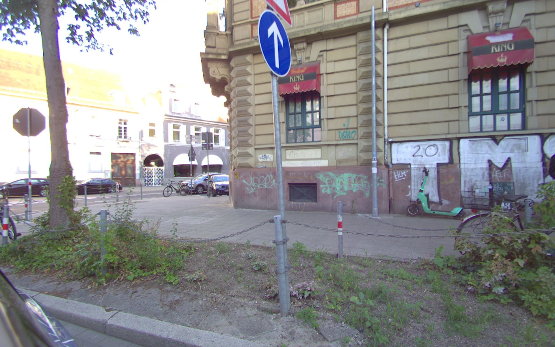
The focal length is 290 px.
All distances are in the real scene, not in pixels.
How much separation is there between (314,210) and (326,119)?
2562 millimetres

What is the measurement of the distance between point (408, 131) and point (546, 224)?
4765 millimetres

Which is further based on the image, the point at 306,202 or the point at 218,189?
the point at 218,189

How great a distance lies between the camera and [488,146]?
269 inches

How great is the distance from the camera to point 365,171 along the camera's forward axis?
7.80 m

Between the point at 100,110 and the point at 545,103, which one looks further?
the point at 100,110

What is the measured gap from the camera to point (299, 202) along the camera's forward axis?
857 centimetres

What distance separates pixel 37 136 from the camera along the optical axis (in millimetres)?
9254

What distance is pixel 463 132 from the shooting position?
276 inches

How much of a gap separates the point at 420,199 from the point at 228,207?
594cm

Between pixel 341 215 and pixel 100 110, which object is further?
pixel 100 110

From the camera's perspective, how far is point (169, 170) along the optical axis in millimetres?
35084

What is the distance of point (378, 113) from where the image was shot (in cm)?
766

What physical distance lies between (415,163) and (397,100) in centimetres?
171

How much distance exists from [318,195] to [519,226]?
5286 millimetres

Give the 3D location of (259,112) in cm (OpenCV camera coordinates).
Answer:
(-45, -188, 923)

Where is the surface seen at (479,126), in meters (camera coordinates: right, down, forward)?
(5.02, -1.08, 7.00)

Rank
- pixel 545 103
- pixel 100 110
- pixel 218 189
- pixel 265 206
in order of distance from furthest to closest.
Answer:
pixel 100 110 → pixel 218 189 → pixel 265 206 → pixel 545 103

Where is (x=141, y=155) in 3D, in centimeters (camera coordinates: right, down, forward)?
(-1496, -189, 3272)

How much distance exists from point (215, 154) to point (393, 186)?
34.0m

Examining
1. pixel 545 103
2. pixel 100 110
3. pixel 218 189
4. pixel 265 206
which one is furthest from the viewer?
pixel 100 110

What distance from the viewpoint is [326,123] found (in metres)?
8.31

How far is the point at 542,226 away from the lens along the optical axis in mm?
3081
